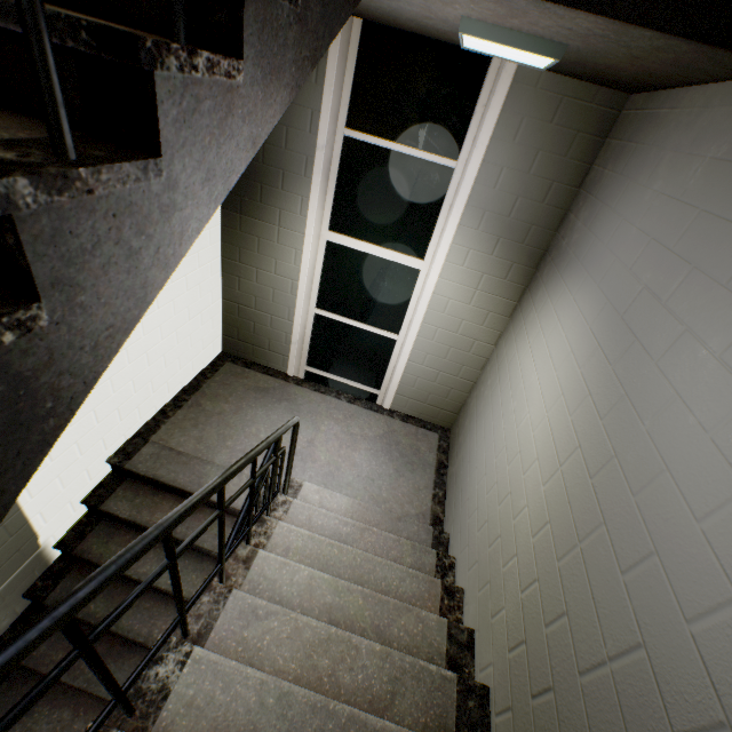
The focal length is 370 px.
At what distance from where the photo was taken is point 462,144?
2.99m

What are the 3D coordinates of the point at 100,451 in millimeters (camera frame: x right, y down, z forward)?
(-2214, 709, 3047)

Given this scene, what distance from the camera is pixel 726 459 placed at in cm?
100

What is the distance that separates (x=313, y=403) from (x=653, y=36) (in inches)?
147

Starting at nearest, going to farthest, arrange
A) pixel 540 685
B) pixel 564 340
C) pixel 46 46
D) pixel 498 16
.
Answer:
pixel 46 46, pixel 540 685, pixel 498 16, pixel 564 340

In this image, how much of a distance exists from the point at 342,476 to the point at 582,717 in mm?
2556

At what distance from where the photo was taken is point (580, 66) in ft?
6.76

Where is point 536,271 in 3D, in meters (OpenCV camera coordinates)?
(1.48, -0.82, 3.17)

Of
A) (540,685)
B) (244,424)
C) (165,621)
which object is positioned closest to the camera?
(540,685)

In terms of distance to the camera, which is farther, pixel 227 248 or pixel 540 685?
pixel 227 248

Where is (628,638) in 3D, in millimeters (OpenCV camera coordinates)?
(803, 834, 1119)

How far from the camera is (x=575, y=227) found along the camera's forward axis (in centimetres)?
264

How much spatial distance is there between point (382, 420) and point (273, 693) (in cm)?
297

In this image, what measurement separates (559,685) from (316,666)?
1.02 m

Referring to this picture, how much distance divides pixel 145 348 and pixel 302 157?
2.14 m

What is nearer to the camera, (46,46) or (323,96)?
(46,46)

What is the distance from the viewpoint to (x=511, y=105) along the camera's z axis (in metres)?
2.64

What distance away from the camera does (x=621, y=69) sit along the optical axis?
184cm

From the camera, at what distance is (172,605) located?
9.49ft

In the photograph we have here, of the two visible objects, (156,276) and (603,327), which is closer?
(156,276)

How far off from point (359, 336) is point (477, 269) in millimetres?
1521

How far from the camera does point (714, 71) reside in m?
1.45

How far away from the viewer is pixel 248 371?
4434mm
